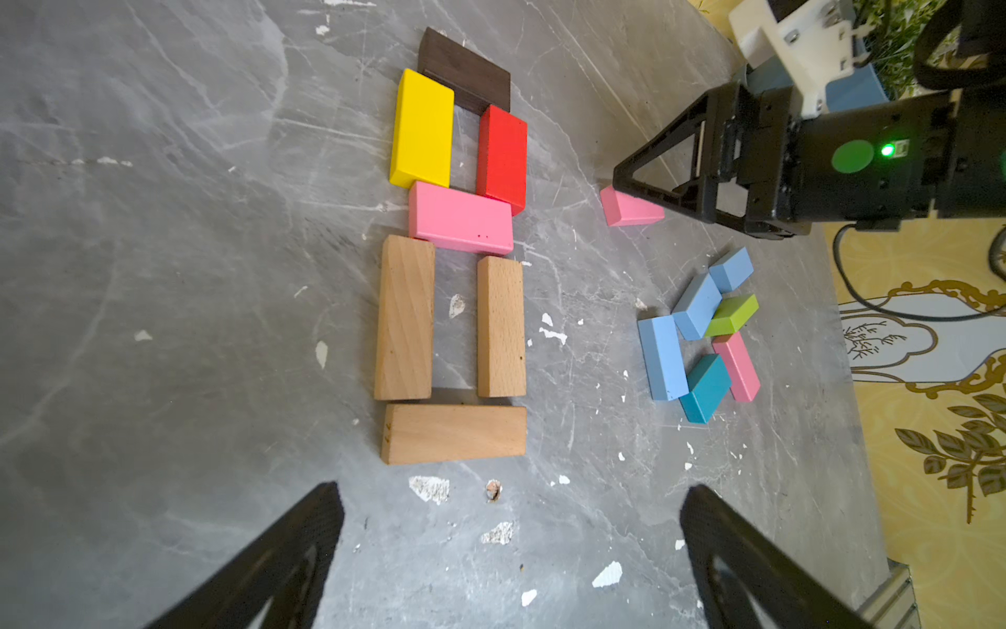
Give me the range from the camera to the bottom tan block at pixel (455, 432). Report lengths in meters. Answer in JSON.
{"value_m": 0.173}
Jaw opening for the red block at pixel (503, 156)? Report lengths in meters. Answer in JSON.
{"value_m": 0.032}
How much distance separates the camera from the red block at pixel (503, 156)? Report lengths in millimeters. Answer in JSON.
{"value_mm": 221}
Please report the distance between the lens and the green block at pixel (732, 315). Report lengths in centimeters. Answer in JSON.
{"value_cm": 31.1}
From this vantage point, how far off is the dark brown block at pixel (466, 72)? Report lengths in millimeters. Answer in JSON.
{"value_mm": 218}
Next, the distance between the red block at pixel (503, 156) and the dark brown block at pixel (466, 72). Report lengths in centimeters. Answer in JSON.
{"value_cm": 5.3}
